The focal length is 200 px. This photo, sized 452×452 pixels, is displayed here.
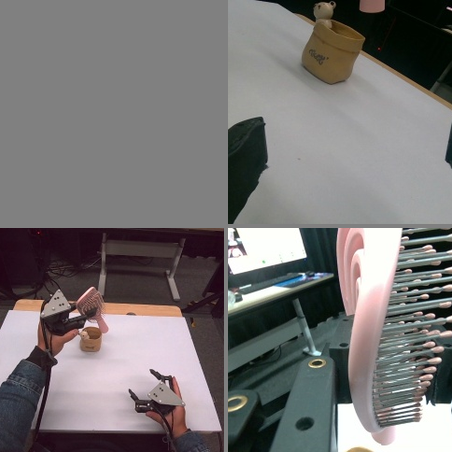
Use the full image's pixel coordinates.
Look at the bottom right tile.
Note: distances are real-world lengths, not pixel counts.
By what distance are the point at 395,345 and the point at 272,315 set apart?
2.06m

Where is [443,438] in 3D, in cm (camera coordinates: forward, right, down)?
(30.9, 17.1, 16.3)

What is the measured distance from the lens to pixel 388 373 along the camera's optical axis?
0.09 m

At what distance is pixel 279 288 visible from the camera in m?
1.33

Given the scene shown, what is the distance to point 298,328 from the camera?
1913 millimetres

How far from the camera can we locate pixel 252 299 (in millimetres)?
1195

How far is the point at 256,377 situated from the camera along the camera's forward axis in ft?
6.19

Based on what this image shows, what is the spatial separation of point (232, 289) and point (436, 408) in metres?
1.52

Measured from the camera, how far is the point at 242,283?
1.58 metres

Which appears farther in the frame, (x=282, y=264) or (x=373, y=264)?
(x=282, y=264)

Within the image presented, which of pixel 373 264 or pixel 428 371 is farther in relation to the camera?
pixel 428 371

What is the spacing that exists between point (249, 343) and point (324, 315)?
1082 mm

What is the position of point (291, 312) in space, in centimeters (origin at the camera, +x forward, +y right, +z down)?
(214.3, -47.9, -27.8)

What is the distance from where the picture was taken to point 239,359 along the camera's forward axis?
1.65 metres

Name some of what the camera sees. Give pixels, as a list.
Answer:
- hairbrush (380,340)

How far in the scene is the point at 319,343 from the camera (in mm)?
2170

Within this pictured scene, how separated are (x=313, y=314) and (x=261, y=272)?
88.8cm

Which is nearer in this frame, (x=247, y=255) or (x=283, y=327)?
(x=247, y=255)
